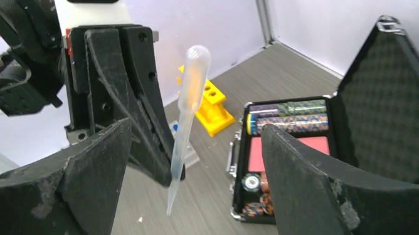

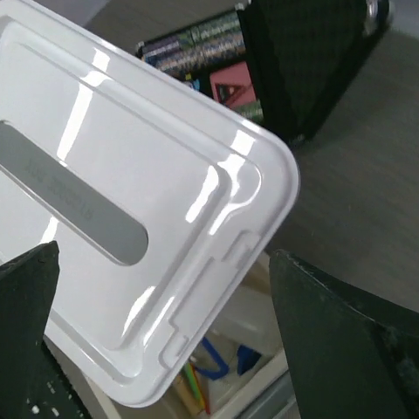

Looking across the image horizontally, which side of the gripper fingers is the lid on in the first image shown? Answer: right
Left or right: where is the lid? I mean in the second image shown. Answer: left
